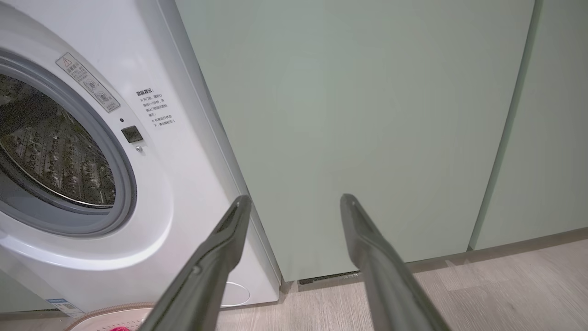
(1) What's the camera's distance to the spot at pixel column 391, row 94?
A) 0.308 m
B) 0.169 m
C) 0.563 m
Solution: A
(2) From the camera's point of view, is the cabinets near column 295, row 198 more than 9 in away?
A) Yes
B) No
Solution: A
